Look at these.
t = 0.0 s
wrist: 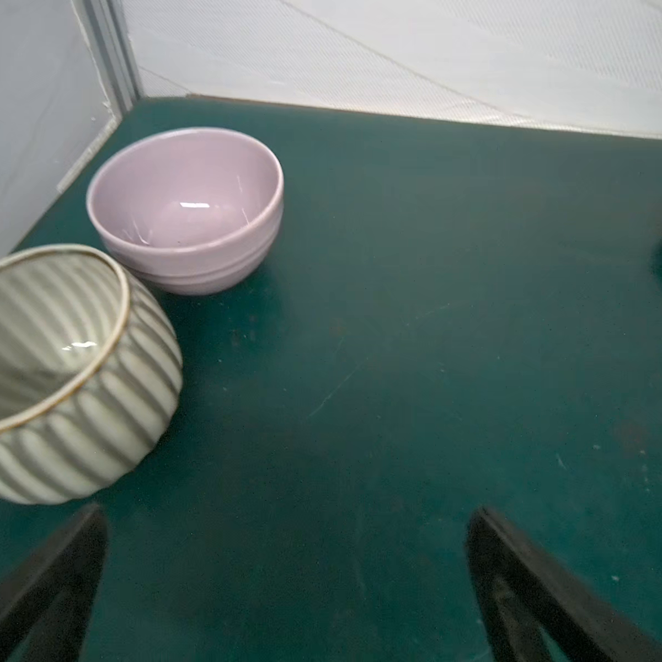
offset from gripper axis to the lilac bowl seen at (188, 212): Left by 72 mm; up by 32 mm.
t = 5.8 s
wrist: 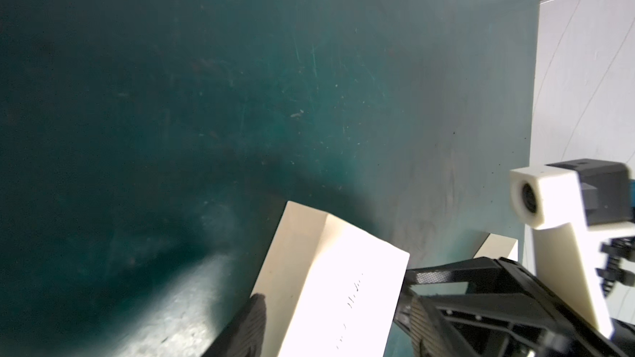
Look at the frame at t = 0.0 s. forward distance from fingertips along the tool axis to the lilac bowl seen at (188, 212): 210 mm.
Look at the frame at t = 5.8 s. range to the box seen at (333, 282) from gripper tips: 16 mm.
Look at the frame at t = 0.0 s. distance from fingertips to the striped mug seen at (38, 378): 156 mm.
